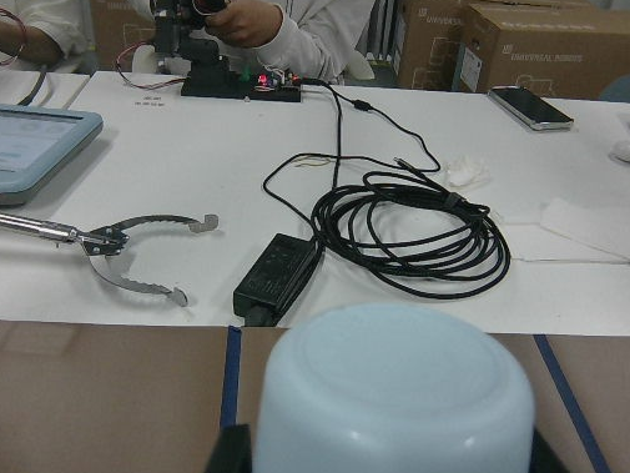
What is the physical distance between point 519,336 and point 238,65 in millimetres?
755

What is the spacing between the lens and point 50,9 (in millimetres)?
1328

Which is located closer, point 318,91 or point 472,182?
point 472,182

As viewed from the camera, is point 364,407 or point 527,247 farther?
point 527,247

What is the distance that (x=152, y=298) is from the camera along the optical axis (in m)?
0.572

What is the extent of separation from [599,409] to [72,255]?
0.513 meters

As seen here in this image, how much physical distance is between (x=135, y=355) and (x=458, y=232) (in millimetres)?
406

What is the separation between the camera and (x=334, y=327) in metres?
0.133

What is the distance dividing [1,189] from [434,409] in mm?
657

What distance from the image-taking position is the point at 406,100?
1.021 m

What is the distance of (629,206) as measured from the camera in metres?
0.770

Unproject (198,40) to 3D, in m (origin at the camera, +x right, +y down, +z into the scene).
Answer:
(-0.188, -0.318, 0.952)

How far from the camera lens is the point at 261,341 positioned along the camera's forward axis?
1.416 ft

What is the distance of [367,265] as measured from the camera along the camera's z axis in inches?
24.52

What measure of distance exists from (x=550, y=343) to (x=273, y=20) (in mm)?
897

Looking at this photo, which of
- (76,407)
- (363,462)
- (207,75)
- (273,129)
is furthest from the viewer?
(207,75)

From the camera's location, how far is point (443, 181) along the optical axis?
2.604ft

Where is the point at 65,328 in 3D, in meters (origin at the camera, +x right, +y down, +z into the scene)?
(-0.182, 0.067, 0.428)

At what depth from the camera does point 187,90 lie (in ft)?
3.190

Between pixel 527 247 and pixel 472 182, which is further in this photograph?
pixel 472 182

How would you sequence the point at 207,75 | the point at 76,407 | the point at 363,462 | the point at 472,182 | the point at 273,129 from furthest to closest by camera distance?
1. the point at 207,75
2. the point at 273,129
3. the point at 472,182
4. the point at 76,407
5. the point at 363,462

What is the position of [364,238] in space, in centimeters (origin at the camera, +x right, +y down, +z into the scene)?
(5.8, 0.3, 66.8)

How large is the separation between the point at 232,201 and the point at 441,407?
2.062 feet
